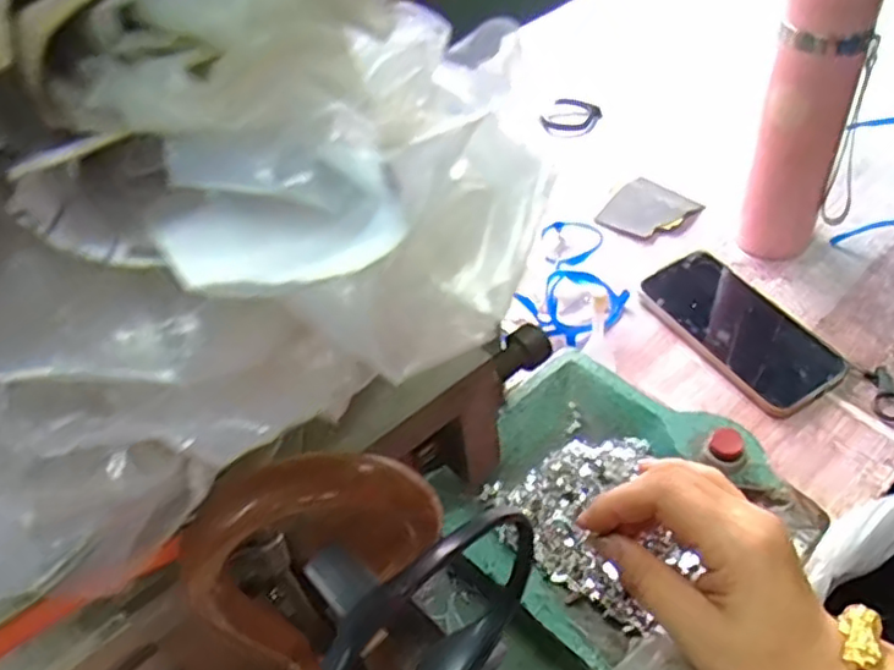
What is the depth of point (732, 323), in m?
0.58
